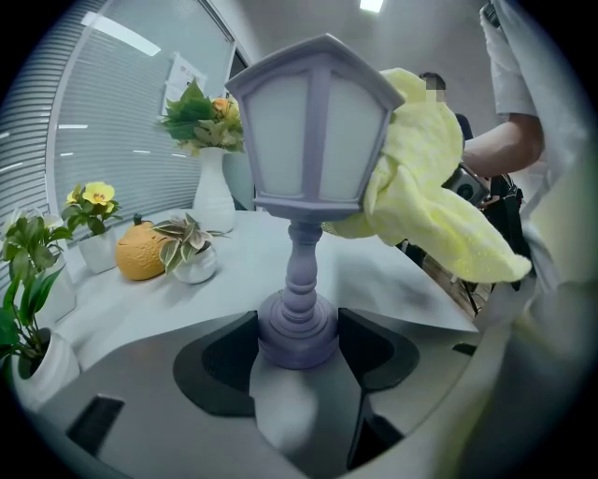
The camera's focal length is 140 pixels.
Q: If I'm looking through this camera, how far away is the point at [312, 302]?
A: ~3.2 inches
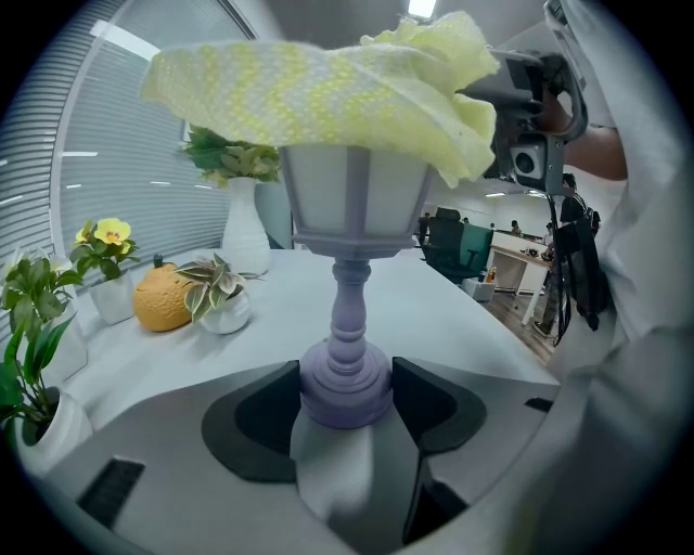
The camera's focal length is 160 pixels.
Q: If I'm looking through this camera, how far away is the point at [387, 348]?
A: ~6.2 inches
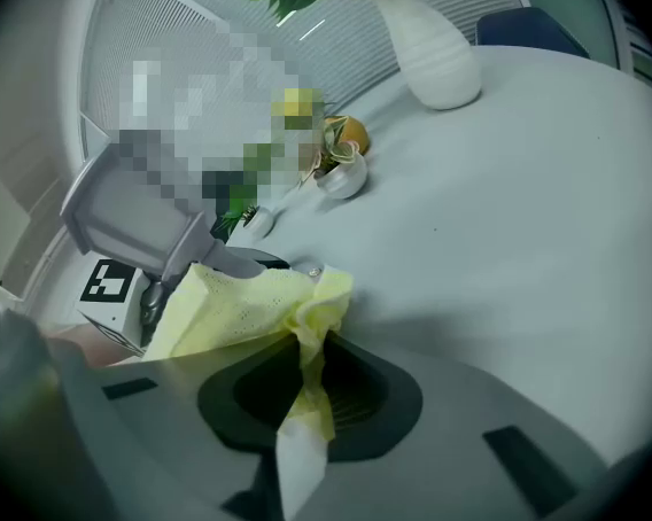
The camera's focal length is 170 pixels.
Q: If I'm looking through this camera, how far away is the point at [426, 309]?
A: ~3.7 inches
